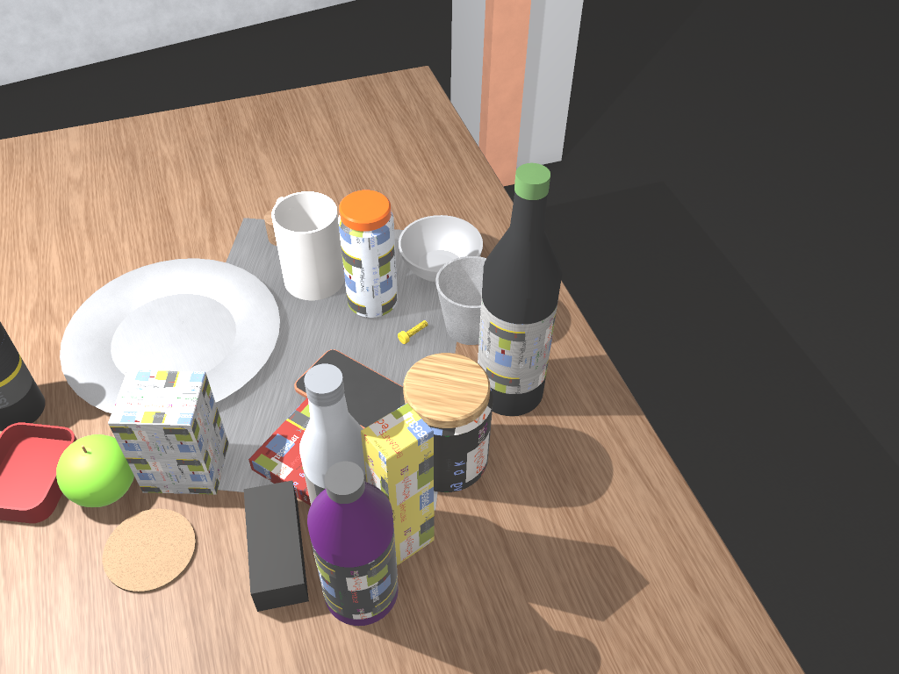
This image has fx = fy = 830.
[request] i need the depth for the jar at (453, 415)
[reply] 760 mm or so.
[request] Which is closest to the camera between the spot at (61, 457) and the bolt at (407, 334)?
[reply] The spot at (61, 457), I think.
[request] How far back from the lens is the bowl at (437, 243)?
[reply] Estimated at 1086 mm.
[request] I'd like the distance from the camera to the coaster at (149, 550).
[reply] Estimated at 800 mm.
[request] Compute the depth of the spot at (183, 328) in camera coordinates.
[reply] I'd estimate 990 mm.
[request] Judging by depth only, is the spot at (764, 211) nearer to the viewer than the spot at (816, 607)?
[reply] no
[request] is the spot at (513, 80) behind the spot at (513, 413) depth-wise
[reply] yes
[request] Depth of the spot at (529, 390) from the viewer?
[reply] Around 887 mm.
